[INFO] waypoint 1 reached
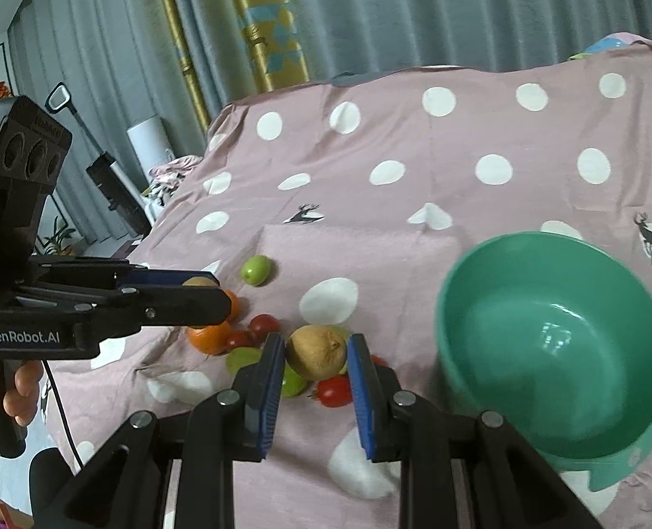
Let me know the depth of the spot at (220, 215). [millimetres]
553 mm.

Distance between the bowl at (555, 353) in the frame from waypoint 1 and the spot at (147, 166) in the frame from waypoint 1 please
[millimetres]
1417 mm.

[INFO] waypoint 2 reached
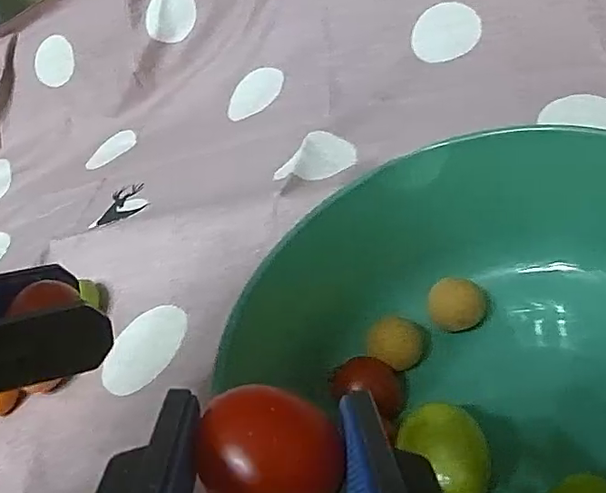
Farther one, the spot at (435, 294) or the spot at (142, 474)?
The spot at (435, 294).

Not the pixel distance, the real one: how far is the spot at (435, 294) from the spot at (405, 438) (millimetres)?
82 mm.

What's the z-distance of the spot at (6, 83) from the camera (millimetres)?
681 mm.

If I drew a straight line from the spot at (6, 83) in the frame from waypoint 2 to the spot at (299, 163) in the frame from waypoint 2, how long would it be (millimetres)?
533 mm.

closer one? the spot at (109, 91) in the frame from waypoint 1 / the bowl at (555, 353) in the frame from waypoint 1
The bowl at (555, 353) in the frame from waypoint 1.

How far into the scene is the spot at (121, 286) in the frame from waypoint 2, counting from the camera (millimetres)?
399 mm.

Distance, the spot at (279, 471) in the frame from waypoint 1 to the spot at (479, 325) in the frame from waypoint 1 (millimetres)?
205 mm.

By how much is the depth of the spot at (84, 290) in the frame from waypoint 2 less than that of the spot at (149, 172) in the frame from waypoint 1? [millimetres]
347 mm.

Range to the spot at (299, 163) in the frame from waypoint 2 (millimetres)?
392 mm.

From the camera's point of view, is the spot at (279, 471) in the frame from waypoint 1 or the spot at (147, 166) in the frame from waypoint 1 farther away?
The spot at (147, 166) in the frame from waypoint 1.

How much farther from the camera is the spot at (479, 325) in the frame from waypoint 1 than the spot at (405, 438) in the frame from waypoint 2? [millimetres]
38 mm.

